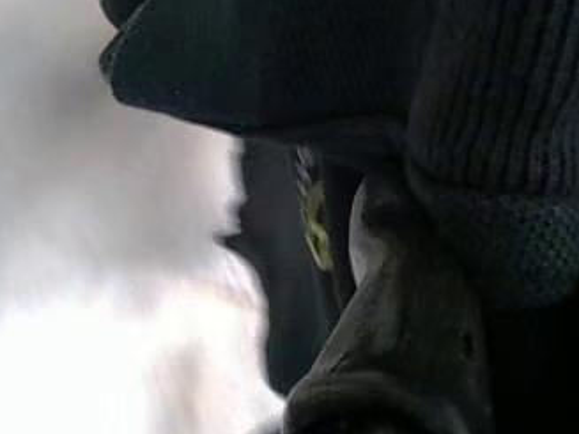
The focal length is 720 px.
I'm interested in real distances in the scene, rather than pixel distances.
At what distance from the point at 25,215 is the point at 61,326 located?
0.11 m

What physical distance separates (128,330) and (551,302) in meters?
0.72

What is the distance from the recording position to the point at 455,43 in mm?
61

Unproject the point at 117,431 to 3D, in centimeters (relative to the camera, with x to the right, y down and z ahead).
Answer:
(-16.6, 20.8, 76.1)

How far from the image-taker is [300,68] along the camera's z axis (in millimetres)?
100

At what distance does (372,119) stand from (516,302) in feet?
0.11

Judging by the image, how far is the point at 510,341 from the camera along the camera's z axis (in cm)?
6.5

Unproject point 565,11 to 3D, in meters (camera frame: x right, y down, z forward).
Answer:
(0.023, -0.017, 0.056)

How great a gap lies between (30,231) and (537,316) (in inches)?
28.06

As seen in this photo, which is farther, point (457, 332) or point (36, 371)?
point (36, 371)

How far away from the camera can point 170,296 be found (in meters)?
0.77

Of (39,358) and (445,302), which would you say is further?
(39,358)

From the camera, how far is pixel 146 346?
2.508 feet

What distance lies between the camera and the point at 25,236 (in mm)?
724

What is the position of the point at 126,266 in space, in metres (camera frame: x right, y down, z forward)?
(-0.161, 0.047, 0.755)

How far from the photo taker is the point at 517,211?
0.06 metres

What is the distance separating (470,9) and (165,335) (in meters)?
0.74

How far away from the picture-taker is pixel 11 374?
72.9 cm

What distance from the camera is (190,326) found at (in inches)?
30.59

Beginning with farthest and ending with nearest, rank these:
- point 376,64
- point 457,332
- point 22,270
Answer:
point 22,270 > point 376,64 > point 457,332

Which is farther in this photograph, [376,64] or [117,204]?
[117,204]

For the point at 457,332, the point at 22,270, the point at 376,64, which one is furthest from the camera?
the point at 22,270
